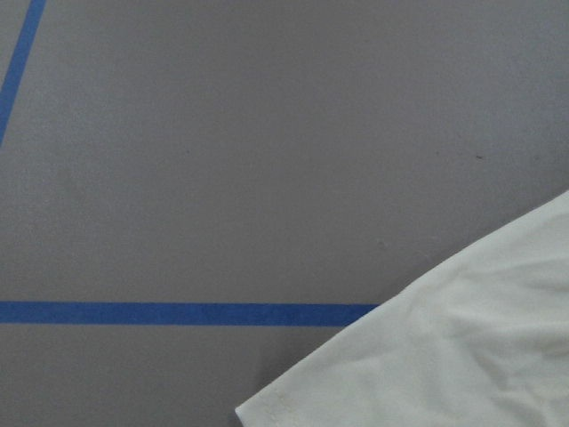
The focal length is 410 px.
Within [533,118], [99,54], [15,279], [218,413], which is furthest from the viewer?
[99,54]

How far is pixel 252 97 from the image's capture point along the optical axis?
0.752ft

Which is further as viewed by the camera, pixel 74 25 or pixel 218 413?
pixel 74 25

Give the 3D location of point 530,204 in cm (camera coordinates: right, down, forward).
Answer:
(12.0, -0.6, 20.2)

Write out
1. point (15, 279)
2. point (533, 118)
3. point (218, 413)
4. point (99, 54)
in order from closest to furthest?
point (218, 413)
point (15, 279)
point (533, 118)
point (99, 54)

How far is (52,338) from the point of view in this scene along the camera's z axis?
186 mm

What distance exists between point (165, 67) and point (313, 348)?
17.5 cm

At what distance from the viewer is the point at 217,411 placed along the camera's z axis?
17.3 centimetres

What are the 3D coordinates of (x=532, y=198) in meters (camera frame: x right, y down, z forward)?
(0.122, -0.008, 0.203)

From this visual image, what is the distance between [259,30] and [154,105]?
0.077 m

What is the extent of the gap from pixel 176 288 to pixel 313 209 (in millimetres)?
75

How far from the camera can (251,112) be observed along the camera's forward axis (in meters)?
0.226

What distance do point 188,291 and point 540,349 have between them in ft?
0.510

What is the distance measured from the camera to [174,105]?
229 mm

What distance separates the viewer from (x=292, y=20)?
24.8 cm

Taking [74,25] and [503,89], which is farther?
[74,25]

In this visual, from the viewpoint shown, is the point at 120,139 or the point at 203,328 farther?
the point at 120,139

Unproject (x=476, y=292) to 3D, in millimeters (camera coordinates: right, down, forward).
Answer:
(86, 34, 184)

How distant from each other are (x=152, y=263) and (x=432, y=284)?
0.427 feet

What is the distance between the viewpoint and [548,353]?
174 mm

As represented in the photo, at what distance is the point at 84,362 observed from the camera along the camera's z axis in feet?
0.598

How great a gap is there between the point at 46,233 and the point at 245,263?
0.101m

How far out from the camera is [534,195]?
0.203 m
